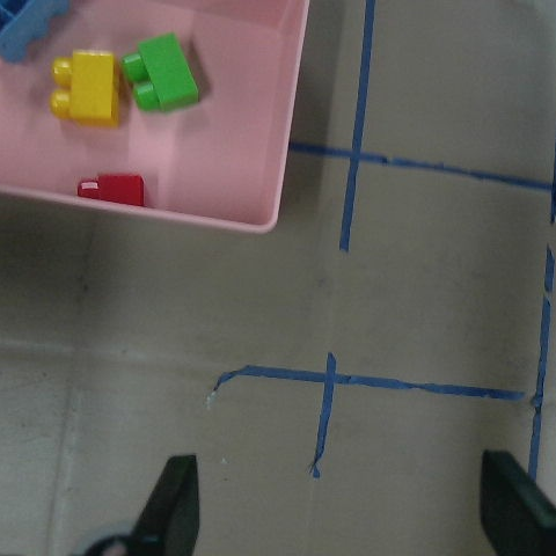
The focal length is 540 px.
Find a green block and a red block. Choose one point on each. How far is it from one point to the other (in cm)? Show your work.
Green block: pixel (158, 70), depth ≈ 50.5 cm
Red block: pixel (116, 188), depth ≈ 51.0 cm
Gap in the image plane ≈ 11.7 cm
Depth gap = 51.0 - 50.5 = 0.5 cm
Total distance = sqrt(gap in the image plane^2 + depth gap^2) = sqrt(11.7^2 + 0.5^2) = 11.7 cm
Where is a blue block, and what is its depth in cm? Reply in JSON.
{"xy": [2, 23], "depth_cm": 48.5}
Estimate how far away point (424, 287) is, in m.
0.577
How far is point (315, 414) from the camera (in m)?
0.553
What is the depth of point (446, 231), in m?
0.584
